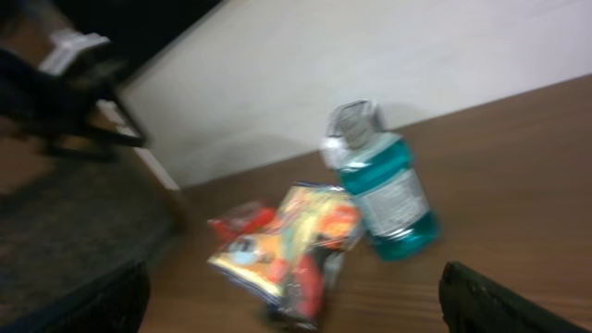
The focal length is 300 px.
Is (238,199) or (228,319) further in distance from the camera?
(238,199)

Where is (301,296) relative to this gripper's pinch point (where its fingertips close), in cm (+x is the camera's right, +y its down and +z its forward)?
(0.9, 10.8, 23.3)

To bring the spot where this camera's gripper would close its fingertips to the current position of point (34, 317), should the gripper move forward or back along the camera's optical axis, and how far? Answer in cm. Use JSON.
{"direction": "back", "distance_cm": 3.5}

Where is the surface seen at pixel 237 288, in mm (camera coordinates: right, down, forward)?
(-82, 179, 437)

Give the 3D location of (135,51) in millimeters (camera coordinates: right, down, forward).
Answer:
(-412, -298, 777)

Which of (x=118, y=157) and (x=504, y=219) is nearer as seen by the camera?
(x=504, y=219)

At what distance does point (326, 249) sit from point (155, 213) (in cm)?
45.1

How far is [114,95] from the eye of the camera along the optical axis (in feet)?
0.97

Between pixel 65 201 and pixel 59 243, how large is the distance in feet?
0.23

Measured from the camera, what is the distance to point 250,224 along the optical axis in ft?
1.63

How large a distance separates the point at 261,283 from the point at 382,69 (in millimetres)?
442

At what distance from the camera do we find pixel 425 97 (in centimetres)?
57.2

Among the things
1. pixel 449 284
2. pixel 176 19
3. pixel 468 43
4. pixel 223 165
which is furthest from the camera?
pixel 223 165

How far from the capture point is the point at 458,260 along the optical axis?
29.6 cm

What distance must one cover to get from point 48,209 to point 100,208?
0.08 m

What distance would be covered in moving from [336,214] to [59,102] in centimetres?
33.4

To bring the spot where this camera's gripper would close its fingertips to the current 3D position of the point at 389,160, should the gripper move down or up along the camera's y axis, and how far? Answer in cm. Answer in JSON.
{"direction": "up", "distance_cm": 4.0}

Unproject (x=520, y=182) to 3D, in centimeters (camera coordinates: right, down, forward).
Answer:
(25.8, 1.9, 33.8)

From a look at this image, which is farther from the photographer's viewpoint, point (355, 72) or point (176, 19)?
point (176, 19)

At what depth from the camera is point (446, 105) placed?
56.5cm

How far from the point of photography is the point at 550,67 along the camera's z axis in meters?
0.47

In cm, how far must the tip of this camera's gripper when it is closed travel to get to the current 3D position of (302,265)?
26.4

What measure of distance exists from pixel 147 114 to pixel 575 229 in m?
1.01

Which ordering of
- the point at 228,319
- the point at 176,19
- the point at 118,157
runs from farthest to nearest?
the point at 176,19
the point at 118,157
the point at 228,319

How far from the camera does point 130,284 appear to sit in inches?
3.33

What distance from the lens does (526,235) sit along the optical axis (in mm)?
282

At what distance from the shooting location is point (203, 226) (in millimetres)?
695
